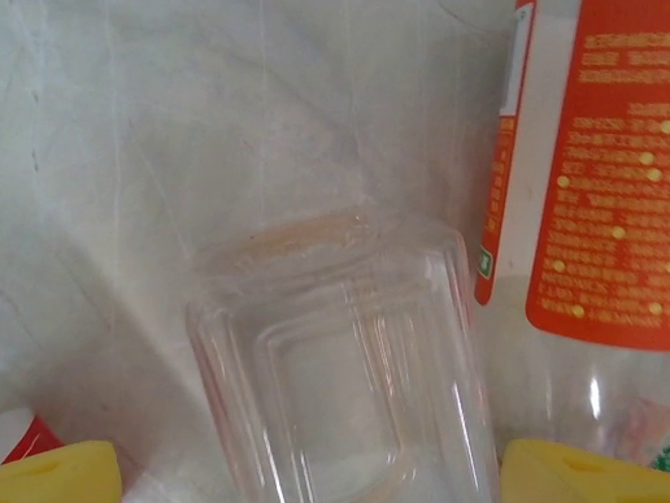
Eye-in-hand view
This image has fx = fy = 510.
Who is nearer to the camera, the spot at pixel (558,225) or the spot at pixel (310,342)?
spot at pixel (558,225)

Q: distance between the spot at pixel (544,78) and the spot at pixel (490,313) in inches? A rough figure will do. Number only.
2

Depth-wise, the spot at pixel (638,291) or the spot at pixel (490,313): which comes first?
spot at pixel (638,291)

